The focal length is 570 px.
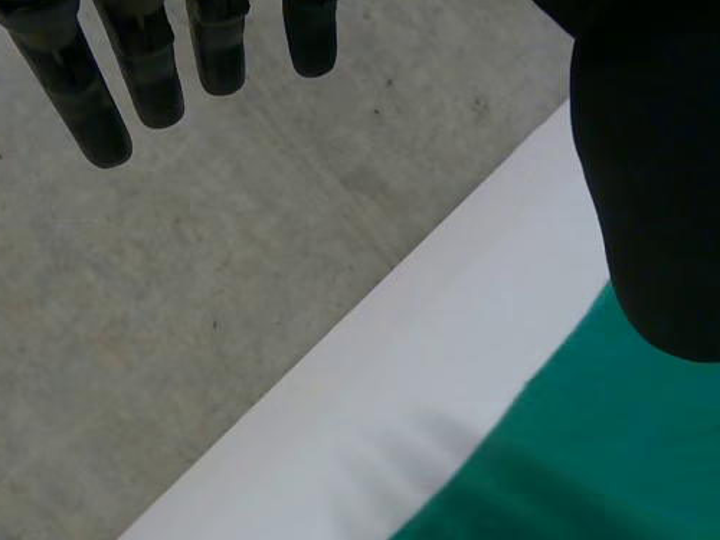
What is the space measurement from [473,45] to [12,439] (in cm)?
70.0

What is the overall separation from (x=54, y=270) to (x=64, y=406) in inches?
5.79

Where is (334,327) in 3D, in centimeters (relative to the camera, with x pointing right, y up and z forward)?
(-3.1, -6.9, 67.5)

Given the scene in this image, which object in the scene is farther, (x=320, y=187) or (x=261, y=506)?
(x=320, y=187)

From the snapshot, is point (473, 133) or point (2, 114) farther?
point (473, 133)

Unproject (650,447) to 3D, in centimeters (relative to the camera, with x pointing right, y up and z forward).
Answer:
(12.1, -7.4, 23.9)

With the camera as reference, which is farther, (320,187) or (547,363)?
(320,187)

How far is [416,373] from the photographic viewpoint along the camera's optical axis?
1.402 feet

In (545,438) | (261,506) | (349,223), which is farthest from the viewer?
(349,223)

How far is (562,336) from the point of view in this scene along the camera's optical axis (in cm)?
34.1

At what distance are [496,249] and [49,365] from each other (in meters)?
0.47

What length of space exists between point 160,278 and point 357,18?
37.8cm

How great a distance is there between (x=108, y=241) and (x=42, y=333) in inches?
4.67

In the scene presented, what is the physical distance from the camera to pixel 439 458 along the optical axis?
0.33 meters

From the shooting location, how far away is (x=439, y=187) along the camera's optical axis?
71.4 cm

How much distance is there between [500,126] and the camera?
2.419 ft

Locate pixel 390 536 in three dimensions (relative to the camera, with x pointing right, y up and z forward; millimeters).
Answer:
(17, -144, 299)

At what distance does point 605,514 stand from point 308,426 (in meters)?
0.30

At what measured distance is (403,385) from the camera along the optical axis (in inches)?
16.81

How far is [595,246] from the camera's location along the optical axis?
397 millimetres

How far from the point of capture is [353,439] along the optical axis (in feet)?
1.35

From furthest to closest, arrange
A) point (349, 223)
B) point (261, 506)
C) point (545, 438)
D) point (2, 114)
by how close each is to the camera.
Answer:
point (349, 223) → point (2, 114) → point (261, 506) → point (545, 438)

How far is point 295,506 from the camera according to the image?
1.282 feet
